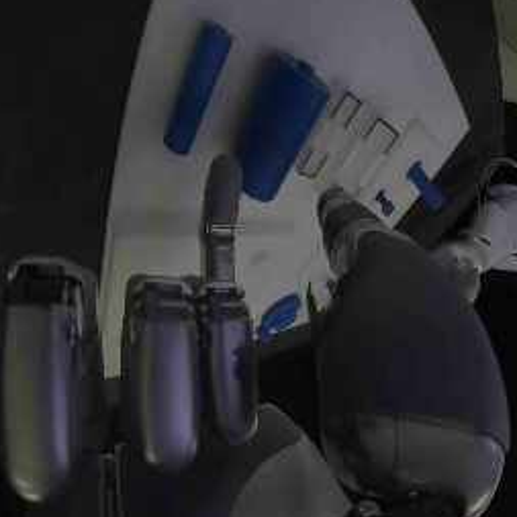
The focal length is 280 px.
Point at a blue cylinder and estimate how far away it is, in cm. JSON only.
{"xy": [211, 45], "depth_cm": 9.7}
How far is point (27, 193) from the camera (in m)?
0.111
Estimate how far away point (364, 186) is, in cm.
26.2
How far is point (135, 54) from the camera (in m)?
0.099
